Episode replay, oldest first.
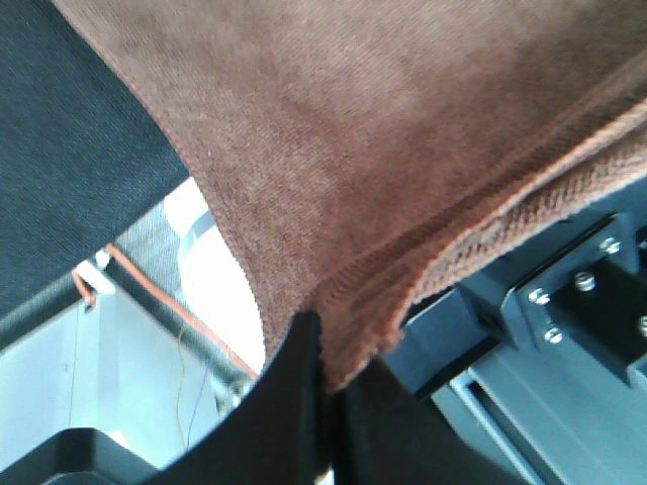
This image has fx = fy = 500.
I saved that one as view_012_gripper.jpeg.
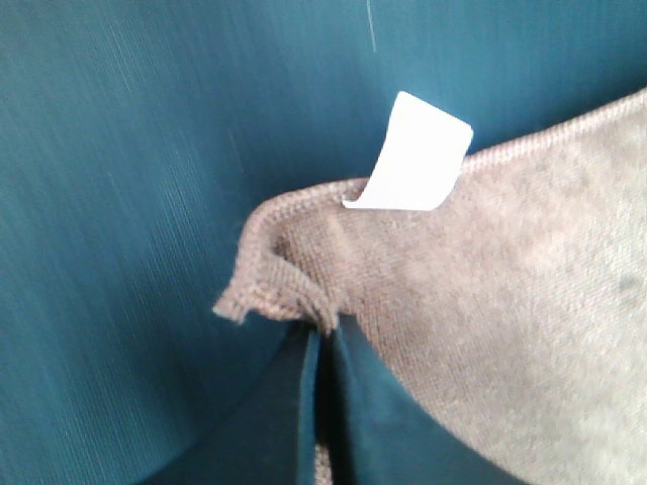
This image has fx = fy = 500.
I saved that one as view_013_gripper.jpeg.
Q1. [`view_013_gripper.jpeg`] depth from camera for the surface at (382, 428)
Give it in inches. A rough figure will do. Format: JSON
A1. {"result_in": 3}

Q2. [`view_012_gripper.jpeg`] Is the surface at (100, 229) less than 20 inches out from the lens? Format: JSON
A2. {"result": true}

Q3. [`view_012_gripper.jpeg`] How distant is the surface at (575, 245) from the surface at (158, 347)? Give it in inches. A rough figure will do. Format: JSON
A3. {"result_in": 36}

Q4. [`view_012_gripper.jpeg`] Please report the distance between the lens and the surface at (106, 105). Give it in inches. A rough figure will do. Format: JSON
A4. {"result_in": 8}

